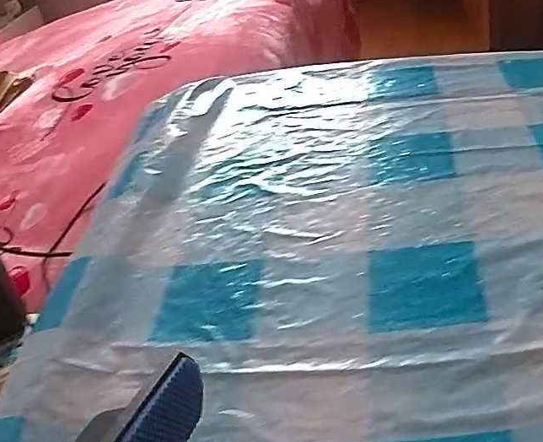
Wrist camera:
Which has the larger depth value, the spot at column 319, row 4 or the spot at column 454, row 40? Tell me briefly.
The spot at column 454, row 40 is more distant.

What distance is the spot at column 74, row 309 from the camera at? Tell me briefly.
It's about 27.9 centimeters away.

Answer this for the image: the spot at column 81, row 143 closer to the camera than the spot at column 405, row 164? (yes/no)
no

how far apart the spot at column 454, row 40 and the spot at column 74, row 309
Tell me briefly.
Just about 192.1 centimeters.

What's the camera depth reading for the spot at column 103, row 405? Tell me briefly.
The depth is 23.9 centimeters.

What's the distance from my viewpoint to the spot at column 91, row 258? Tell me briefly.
Its depth is about 31.3 centimeters.

